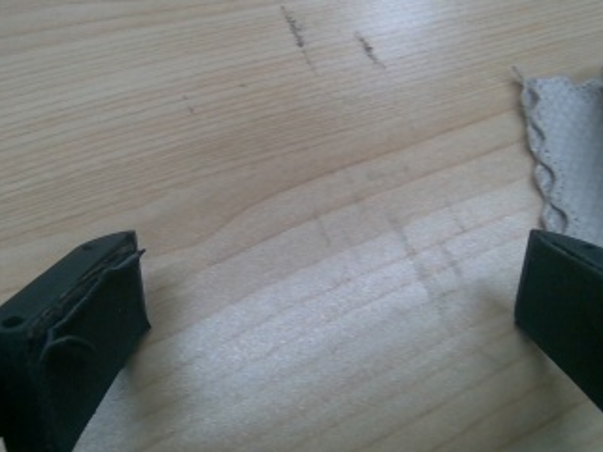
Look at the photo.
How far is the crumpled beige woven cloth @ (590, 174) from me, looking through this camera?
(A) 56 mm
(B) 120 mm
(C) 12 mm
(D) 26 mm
B
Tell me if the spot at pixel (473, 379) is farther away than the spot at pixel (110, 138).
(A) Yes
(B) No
B
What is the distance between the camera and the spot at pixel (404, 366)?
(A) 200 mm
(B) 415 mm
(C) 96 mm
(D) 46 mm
C
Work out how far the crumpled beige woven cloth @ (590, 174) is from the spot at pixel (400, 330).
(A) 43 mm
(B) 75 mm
B
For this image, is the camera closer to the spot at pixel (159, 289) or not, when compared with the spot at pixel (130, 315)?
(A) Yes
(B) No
B
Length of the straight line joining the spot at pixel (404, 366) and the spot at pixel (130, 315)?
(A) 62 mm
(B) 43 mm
A
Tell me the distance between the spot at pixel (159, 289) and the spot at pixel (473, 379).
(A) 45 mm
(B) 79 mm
B
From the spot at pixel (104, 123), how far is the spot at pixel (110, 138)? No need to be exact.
7 mm
